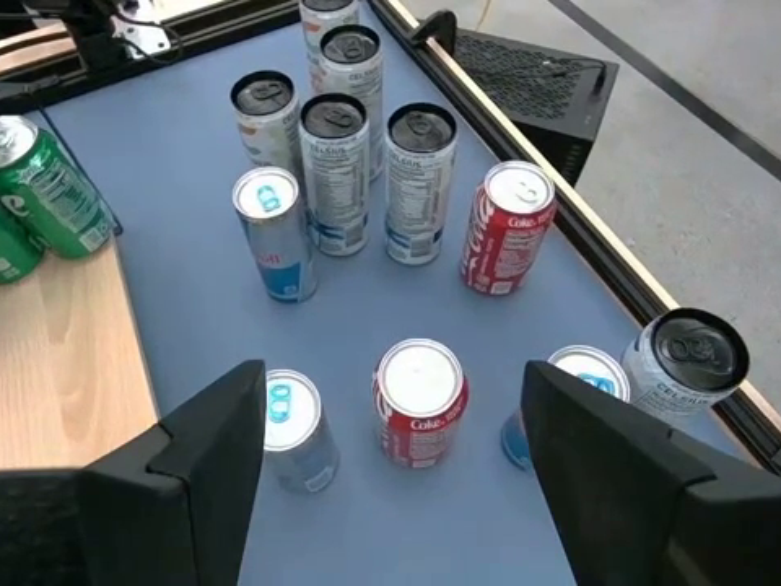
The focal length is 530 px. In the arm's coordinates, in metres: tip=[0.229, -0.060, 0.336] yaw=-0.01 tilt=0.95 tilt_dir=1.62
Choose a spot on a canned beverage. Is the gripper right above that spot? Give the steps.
Canned beverage: at (420, 139)
Where the gripper would land: (401, 570)
Offset right in the image: about 0.026 m
Offset up in the image: about 0.277 m
Image right, in the arm's axes = (cos(yaw), sin(yaw)) = (cos(-0.01), sin(-0.01)) = (1.000, -0.010)
Image up, in the arm's axes = (-sin(yaw), cos(yaw)) = (0.010, 1.000)
Move = offset right * image right + offset up * image up = 0.026 * (1.000, -0.010) + 0.277 * (0.010, 1.000) = (0.029, 0.277) m
Goal = tip + move = (0.229, -0.060) + (0.029, 0.277) = (0.258, 0.217) m
Length of the move = sqrt(0.029^2 + 0.277^2) = 0.279 m
Lined up (within 0.02 m)? 0.279 >= 0.02, so no
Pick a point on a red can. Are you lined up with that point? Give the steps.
Red can: at (514, 201)
Where the gripper would land: (401, 570)
Offset right in the image: about 0.097 m
Offset up in the image: about 0.241 m
Image right, in the arm's axes = (cos(yaw), sin(yaw)) = (cos(-0.01), sin(-0.01)) = (1.000, -0.010)
Image up, in the arm's axes = (-sin(yaw), cos(yaw)) = (0.010, 1.000)
Move = offset right * image right + offset up * image up = 0.097 * (1.000, -0.010) + 0.241 * (0.010, 1.000) = (0.099, 0.240) m
Goal = tip + move = (0.229, -0.060) + (0.099, 0.240) = (0.328, 0.180) m
Length of the move = sqrt(0.099^2 + 0.240^2) = 0.260 m
Lined up (within 0.02 m)? 0.260 >= 0.02, so no
